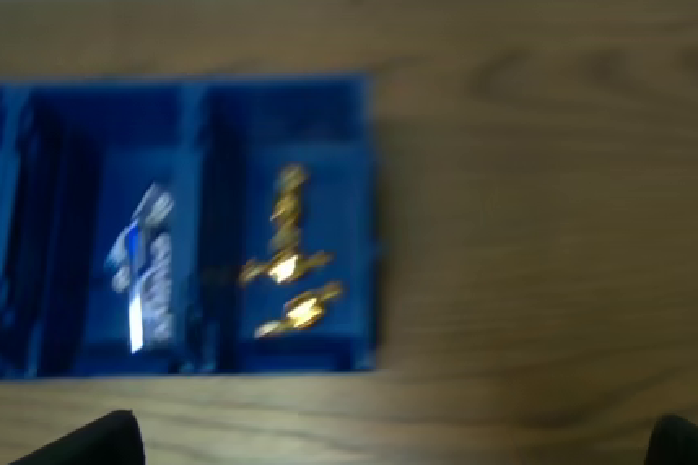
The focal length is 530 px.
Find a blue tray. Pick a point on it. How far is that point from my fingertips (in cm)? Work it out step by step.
Where the fingertips would meet: at (400, 414), depth ≈ 9.9 cm
Blue tray: at (38, 156), depth ≈ 30.6 cm
Forward = object depth - fingertip depth = 30.6 - 9.9 = 20.7 cm
Right of the fingertips ≈ -20.9 cm
Down from the fingertips ≈ -8.5 cm
Total distance = √(forward² + right² + down²) = √(20.7² + (-20.9)² + (-8.5)²) = 30.6 cm
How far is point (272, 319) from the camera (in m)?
0.350
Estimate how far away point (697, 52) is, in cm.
40.9
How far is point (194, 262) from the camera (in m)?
0.278
